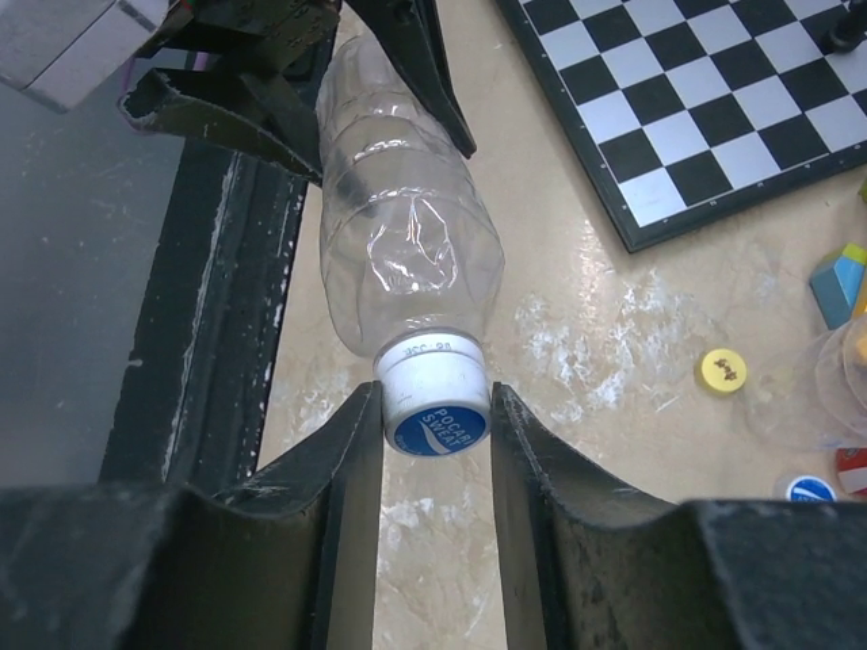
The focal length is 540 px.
Would a camera move just long enough to touch the white cap @ x=431, y=375 be too short to touch the yellow cap @ x=721, y=371?
Yes
If y counts upward from the bottom of the image, does max(y of the yellow cap @ x=721, y=371, y of the bottle @ x=411, y=251) equal the y of the yellow cap @ x=721, y=371?
No
With image x growing to the right, if the target is the yellow cap @ x=721, y=371 and the gripper is at the white cap @ x=431, y=375, is the error (target x minus gripper x) positive or negative?
Positive
If the bottle @ x=411, y=251 stays put and the yellow cap @ x=721, y=371 is nudged so they separate, which way is the yellow cap @ x=721, y=371 nudged, left or right, as the camera sees it?
Right
Considering only the yellow cap @ x=721, y=371 and the white cap @ x=431, y=375, is the yellow cap @ x=721, y=371 in the background or the foreground?
The background
With image rows numbered from the top starting at zero, is the row number of the bottle @ x=411, y=251 larger than that of the white cap @ x=431, y=375?
No
